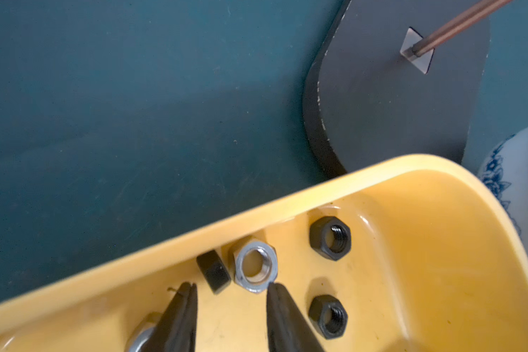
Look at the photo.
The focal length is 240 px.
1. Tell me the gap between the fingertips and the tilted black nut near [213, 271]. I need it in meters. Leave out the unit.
0.027
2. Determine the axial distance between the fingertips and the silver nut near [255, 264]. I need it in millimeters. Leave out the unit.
31
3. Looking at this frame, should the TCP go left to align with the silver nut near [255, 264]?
No
